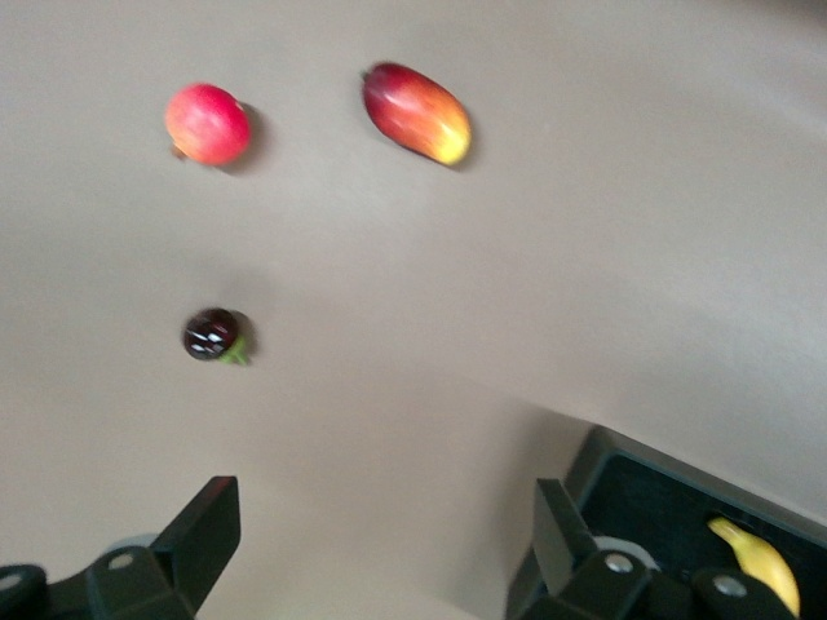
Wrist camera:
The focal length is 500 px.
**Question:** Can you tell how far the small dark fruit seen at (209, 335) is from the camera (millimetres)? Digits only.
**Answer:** 530

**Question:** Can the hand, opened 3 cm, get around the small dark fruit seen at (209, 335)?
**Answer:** no

